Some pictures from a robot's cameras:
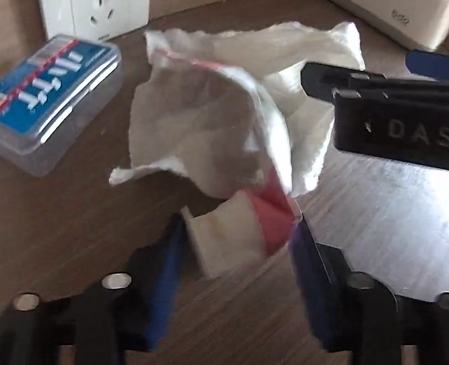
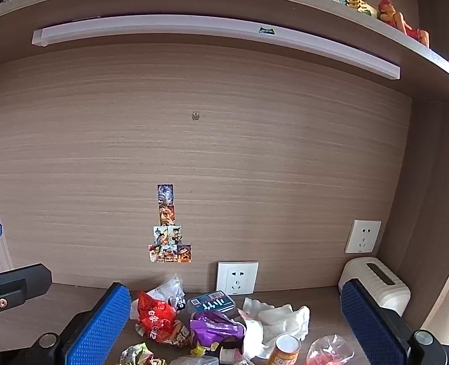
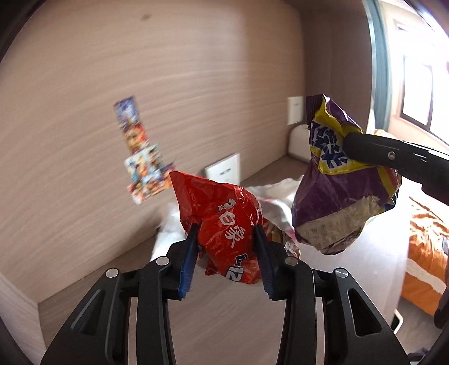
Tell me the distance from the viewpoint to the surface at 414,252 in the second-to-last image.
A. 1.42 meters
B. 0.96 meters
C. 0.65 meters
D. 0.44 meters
D
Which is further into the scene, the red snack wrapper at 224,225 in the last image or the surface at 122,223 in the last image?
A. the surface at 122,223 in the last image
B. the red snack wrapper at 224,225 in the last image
A
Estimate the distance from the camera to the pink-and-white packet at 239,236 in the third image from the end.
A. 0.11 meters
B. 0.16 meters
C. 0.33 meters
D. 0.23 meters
A
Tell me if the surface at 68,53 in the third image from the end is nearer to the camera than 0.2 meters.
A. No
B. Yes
B
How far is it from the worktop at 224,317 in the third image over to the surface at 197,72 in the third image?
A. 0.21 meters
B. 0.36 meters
B
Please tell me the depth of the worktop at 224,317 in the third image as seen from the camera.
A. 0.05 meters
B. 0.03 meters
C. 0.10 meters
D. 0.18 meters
D
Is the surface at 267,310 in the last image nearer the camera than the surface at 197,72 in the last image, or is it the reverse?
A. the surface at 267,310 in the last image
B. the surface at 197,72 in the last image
A
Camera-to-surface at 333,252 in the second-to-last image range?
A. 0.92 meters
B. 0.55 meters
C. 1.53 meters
B
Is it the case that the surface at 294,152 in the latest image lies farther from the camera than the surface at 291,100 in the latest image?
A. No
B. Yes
B
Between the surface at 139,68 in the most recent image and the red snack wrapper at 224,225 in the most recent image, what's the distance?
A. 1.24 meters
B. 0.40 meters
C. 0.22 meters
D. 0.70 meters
C
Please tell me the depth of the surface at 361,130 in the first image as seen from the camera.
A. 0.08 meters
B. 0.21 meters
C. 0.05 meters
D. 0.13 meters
A
